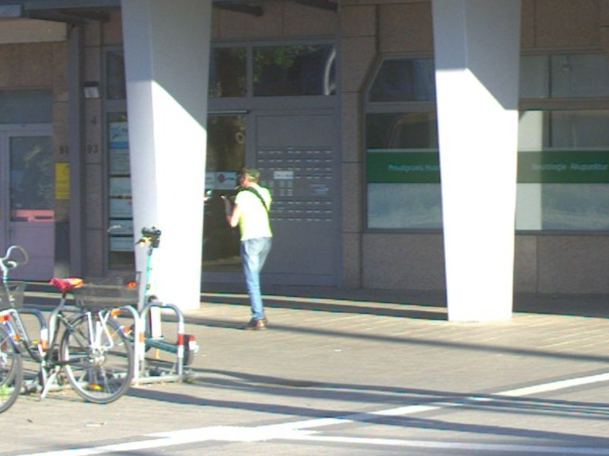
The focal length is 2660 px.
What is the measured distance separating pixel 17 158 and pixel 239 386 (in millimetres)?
16822

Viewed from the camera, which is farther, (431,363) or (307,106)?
(307,106)

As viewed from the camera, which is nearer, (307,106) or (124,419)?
(124,419)

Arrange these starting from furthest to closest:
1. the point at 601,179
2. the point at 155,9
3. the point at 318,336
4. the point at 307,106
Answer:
1. the point at 307,106
2. the point at 601,179
3. the point at 155,9
4. the point at 318,336

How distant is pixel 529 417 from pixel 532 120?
10147 millimetres

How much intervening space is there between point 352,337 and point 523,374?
4.39 meters

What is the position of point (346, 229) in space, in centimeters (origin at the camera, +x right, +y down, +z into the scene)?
(55, 2, 3491)

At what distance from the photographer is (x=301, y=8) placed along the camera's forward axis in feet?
115

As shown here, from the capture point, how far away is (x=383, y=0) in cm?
3425

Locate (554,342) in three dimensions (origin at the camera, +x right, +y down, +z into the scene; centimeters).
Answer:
(241, 110, 2577)

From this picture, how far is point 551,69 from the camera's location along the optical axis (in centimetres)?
3392

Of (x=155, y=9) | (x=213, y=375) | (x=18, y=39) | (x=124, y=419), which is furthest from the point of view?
(x=18, y=39)

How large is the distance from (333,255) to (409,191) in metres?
1.49

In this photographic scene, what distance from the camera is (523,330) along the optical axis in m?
27.1

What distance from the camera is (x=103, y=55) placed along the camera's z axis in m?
36.9

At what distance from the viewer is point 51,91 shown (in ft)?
125

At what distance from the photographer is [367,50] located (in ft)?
112

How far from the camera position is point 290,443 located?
17.2 meters

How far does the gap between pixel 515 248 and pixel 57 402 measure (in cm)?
918

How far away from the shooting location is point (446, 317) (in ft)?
94.2

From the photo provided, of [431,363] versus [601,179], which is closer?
[431,363]

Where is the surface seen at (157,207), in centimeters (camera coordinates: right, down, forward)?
(-170, -24, 3079)

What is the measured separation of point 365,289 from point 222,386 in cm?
1152
